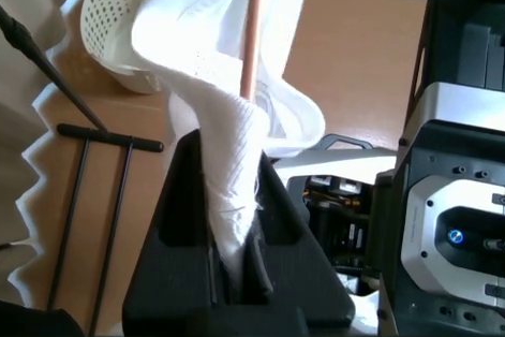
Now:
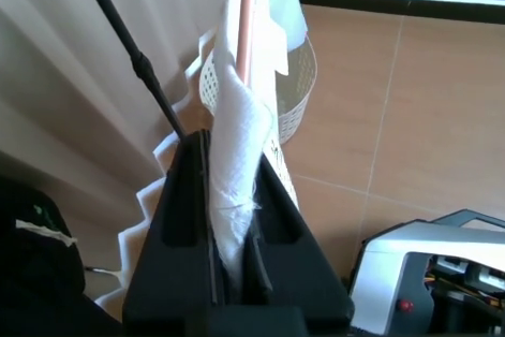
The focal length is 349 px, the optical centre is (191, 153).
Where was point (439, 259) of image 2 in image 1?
[312, 177]
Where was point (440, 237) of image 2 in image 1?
[312, 160]
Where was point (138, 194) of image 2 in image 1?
[24, 154]
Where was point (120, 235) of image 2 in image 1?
[18, 202]
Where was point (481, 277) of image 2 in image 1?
[341, 186]
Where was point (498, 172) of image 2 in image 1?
[350, 94]
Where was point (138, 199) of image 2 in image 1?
[26, 158]
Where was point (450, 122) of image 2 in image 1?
[316, 52]
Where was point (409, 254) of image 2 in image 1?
[291, 179]
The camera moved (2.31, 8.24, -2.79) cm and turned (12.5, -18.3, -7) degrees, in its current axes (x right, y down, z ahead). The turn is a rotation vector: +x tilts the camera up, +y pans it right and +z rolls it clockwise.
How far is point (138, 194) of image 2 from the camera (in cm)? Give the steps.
Same point in image 1: (24, 154)
Lens distortion: small
With the camera's turn undone = (24, 154) rotated by (-12.5, 18.3, 7) degrees = (141, 216)
Parallax in y = 216 − 194 = 22 px
Pixels from centre = 216 − 153 = 63 px
Depth = (focal length × move down − pixels from centre × move ahead) / parallax = (349 × 8.24 − 63 × (-2.79)) / 22 = (2875.76 − (-175.77)) / 22 = 3051.53 / 22 = 138.7 cm
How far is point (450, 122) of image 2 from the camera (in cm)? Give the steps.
Same point in image 1: (316, 52)
Lens distortion: small
With the camera's turn undone = (316, 52) rotated by (-12.5, 18.3, 7) degrees = (465, 145)
Parallax in y = 145 − 122 = 23 px
Pixels from centre = 145 − 153 = -8 px
Depth = (focal length × move down − pixels from centre × move ahead) / parallax = (349 × 8.24 − (-8) × (-2.79)) / 23 = (2875.76 − 22.32) / 23 = 2853.44 / 23 = 124.1 cm
